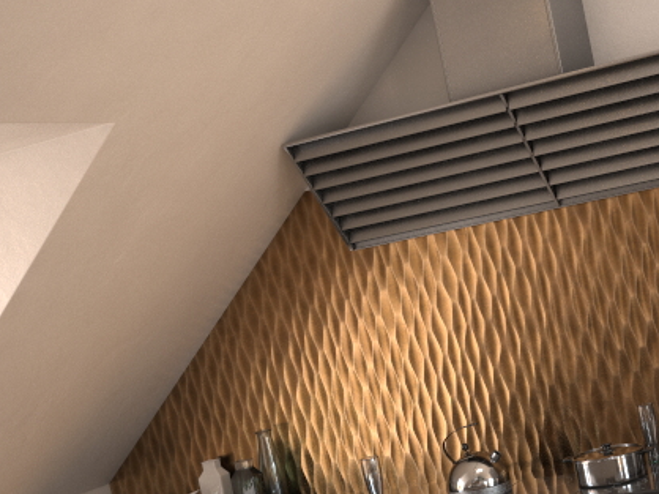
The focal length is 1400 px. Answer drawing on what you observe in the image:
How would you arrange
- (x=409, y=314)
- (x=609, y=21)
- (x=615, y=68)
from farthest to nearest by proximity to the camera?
(x=409, y=314), (x=609, y=21), (x=615, y=68)

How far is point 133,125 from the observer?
376cm

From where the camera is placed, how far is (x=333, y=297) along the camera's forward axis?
487cm

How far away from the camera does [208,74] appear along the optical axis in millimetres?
3871

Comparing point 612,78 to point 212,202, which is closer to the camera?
point 612,78

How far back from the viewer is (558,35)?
4.09 metres

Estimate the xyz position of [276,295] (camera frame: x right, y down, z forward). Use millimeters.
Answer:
(-184, 174, 4982)

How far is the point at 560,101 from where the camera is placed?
13.5ft

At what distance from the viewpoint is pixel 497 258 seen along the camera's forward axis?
179 inches

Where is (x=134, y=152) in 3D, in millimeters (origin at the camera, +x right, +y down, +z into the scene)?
(-522, -254, 3865)

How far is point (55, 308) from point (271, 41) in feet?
3.27

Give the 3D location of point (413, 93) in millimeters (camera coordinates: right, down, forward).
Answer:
(282, -506, 4652)

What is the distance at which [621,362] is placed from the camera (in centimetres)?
436

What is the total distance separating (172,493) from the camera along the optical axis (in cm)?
529

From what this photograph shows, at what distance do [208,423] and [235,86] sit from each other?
161 centimetres

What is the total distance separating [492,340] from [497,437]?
329 mm

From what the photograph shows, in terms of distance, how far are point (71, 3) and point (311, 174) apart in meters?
1.45

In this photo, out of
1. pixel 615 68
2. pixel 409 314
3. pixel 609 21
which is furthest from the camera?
pixel 409 314

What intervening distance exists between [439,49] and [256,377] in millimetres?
1359

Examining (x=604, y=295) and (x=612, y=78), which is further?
(x=604, y=295)

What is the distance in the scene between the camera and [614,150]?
13.6 ft

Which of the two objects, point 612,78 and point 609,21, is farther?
point 609,21

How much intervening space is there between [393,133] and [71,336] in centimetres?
116
